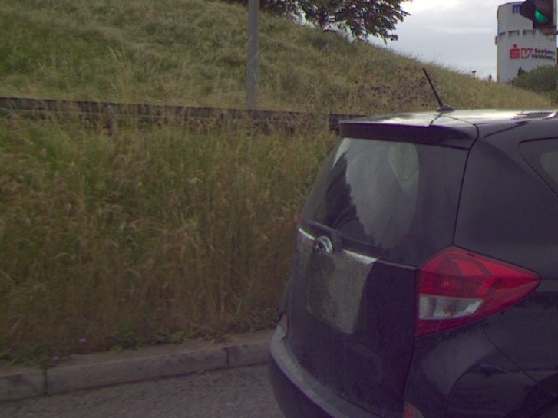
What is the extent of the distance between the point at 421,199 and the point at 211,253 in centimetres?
332

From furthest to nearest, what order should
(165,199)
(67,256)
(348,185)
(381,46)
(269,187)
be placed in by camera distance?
(381,46) → (165,199) → (67,256) → (269,187) → (348,185)

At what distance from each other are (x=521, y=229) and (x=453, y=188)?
13.6 inches

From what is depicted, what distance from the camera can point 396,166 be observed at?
2.42 metres

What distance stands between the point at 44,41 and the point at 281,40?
35.5ft

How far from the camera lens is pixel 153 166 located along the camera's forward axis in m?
6.85

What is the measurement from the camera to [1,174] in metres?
6.24

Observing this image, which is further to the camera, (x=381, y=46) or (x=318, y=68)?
(x=381, y=46)

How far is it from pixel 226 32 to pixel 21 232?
2733 cm

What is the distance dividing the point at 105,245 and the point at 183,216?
1.22 meters

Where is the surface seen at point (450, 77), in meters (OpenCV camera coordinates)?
(9.04, -6.64, 38.73)

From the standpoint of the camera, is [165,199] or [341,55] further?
[341,55]

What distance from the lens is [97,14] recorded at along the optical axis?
30080 millimetres

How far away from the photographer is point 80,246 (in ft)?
18.6

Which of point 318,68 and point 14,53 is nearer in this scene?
point 14,53

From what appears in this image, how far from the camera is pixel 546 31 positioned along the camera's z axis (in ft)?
21.8

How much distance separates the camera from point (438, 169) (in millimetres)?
2466

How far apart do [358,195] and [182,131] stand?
553cm

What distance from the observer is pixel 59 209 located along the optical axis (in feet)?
20.4

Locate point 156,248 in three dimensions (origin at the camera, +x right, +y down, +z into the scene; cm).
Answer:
(-79, 24, 533)

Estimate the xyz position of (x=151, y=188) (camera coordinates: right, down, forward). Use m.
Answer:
(-1.02, -0.18, 6.57)

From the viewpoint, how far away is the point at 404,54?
1554 inches

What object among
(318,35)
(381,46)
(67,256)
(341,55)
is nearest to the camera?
(67,256)
